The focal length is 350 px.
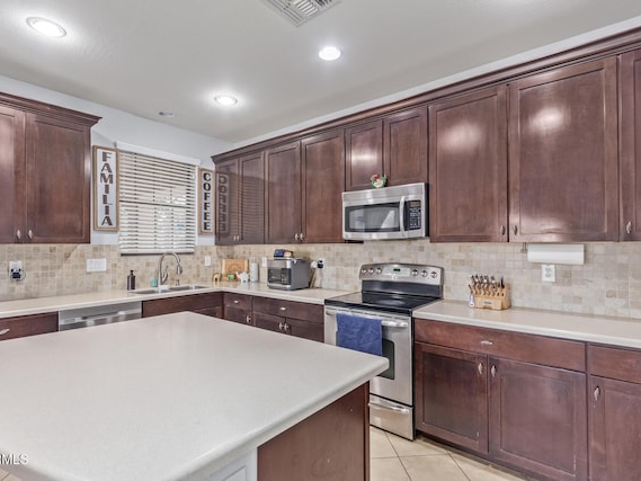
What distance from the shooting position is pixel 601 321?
2.15 m

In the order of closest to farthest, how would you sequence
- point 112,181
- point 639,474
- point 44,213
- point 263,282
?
point 639,474, point 44,213, point 112,181, point 263,282

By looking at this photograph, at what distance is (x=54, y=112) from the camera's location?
2783 mm

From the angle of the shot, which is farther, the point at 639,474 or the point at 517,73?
the point at 517,73

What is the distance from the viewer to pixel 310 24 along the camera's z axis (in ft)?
6.91

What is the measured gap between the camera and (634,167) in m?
1.97

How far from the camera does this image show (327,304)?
289 centimetres

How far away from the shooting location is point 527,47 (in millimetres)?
2473

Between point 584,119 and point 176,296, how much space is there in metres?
3.36

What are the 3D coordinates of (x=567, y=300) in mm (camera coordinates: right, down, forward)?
(1651, 401, 2427)

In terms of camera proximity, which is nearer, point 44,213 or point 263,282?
point 44,213

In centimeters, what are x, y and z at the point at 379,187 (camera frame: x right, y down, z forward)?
(49, -44, 297)

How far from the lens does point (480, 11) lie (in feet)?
6.72

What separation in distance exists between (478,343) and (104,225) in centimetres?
335

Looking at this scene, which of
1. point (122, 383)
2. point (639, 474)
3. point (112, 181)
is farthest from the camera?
point (112, 181)

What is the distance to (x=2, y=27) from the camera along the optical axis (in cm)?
206

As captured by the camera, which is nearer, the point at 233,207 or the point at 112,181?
the point at 112,181

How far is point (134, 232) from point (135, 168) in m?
0.67

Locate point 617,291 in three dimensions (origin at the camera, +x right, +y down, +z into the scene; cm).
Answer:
(185, 32, 227)

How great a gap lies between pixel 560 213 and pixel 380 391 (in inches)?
66.1

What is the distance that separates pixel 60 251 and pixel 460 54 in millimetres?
3629

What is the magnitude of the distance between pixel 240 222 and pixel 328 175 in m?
1.38

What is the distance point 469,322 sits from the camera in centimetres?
224
